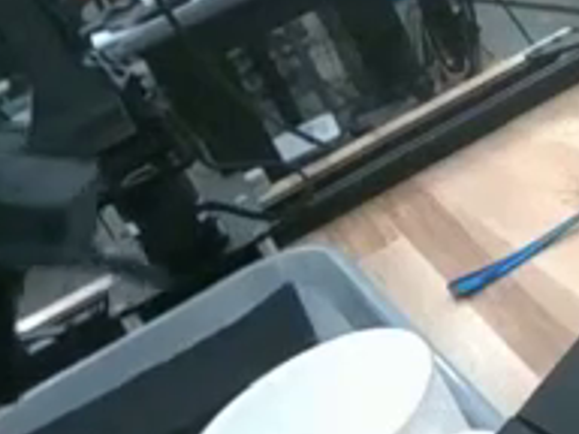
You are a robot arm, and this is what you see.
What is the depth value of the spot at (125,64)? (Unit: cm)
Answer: 73.7 cm
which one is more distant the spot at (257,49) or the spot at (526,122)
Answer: the spot at (257,49)
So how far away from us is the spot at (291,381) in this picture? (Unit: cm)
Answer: 34.3 cm
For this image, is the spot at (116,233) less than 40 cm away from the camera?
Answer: no
